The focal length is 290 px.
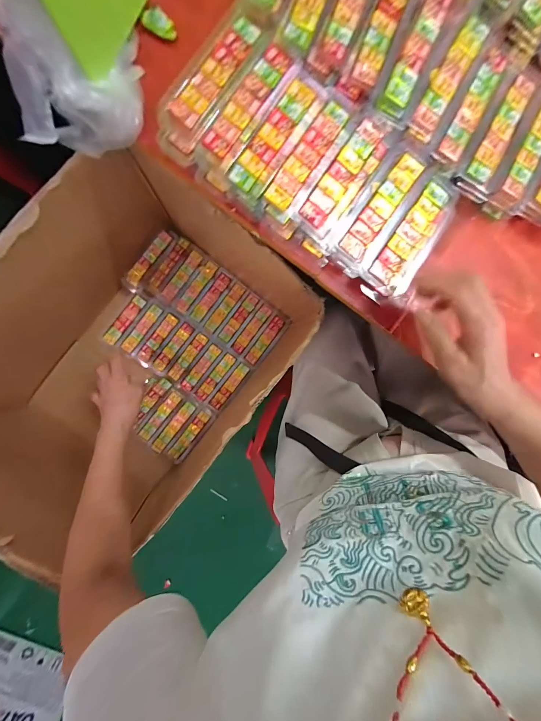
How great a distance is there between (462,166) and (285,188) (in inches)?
7.73

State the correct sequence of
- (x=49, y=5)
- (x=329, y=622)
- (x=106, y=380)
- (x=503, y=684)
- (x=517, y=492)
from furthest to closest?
(x=106, y=380), (x=517, y=492), (x=49, y=5), (x=329, y=622), (x=503, y=684)

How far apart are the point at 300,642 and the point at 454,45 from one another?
539mm

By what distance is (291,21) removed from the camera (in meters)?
0.294

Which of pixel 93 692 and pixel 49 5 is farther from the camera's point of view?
pixel 49 5

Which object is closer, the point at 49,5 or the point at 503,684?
the point at 503,684

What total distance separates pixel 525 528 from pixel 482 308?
17.1 centimetres

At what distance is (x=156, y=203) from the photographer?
0.557 meters

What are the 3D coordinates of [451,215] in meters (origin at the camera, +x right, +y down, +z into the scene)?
(0.205, -0.164, 0.330)

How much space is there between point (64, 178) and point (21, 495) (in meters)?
0.562

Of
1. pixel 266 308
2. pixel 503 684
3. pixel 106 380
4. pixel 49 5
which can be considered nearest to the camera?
pixel 503 684

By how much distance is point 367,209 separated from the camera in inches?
12.35

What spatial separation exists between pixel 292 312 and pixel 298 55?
0.395 meters

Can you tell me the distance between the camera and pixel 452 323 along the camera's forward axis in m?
0.259

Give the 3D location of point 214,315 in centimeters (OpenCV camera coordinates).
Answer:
(-12.5, -9.9, 65.4)

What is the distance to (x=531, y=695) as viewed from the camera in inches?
5.38

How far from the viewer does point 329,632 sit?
0.187 m

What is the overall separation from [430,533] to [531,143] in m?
0.419

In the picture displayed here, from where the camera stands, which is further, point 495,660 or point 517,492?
point 517,492

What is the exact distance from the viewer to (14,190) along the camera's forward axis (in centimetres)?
75.4

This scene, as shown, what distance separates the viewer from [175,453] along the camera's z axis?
65.8 cm

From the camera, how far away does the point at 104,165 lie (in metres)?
0.415

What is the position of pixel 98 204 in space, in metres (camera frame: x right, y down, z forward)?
(-0.267, -0.242, 0.461)
